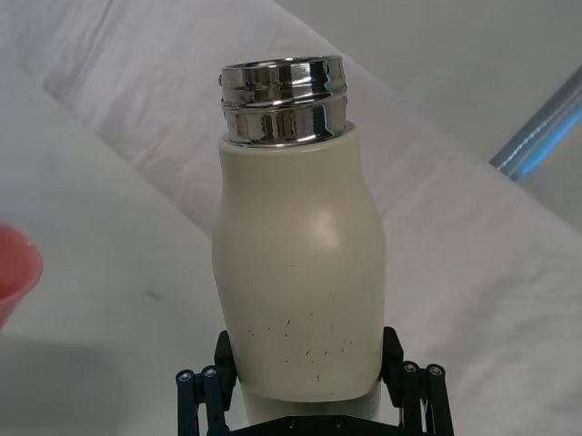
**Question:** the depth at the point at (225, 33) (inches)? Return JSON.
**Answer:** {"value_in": 20}

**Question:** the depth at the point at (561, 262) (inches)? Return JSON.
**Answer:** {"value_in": 18}

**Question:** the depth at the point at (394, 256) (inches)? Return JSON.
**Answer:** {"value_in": 20}

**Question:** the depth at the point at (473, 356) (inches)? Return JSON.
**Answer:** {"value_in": 20}

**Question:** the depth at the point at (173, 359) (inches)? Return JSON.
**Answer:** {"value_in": 12}

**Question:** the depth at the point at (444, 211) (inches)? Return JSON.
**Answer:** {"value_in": 19}

